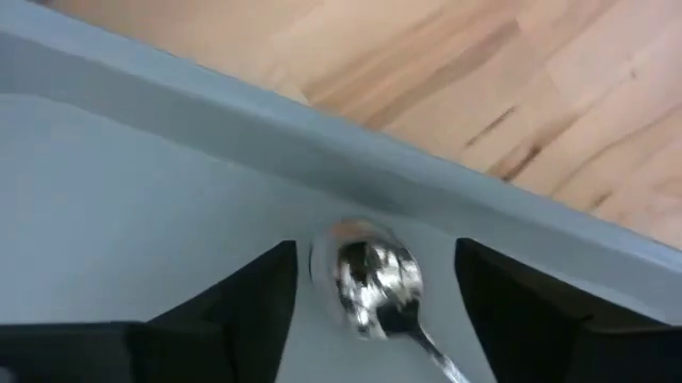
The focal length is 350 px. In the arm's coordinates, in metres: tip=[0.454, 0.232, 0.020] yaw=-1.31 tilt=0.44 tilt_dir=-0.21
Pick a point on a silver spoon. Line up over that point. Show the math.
Silver spoon: at (366, 275)
Where the gripper would land: (376, 255)
Offset right in the picture ≈ -0.005 m
Offset up in the picture ≈ -0.006 m
Picture right, in the arm's axes = (cos(yaw), sin(yaw)) = (cos(-1.31), sin(-1.31)) = (0.258, -0.966)
Picture up, in the arm's axes = (-sin(yaw), cos(yaw)) = (0.966, 0.258)
Move = offset right · picture right + offset up · picture up = -0.005 · (0.258, -0.966) + (-0.006) · (0.966, 0.258) = (-0.007, 0.003) m
New position = tip + move = (0.454, 0.232) + (-0.007, 0.003) = (0.447, 0.235) m
Length of the move = √((-0.007)² + 0.003²) = 0.008 m
Lined up to begin with (within 0.02 m)? 0.008 < 0.02, so yes
